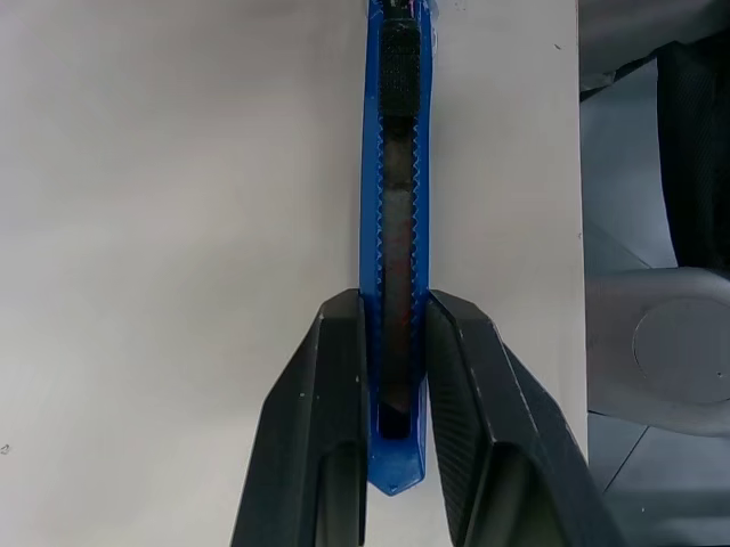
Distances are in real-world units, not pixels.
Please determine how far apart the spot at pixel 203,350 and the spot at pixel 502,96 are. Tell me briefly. Approximately 0.094 metres.
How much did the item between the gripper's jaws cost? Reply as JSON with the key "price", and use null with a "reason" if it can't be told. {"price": null, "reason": "The photo doesn't show what the item cost."}
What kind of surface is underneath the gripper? A plain, whitish flat tabletop
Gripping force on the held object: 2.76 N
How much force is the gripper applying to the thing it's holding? The gripper is applying a force of 2.76 N.
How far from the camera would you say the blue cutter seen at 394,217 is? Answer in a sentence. That's 0.096 metres.
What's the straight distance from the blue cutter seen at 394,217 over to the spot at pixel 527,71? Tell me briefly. About 0.054 metres.
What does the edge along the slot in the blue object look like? Small zigzag teeth
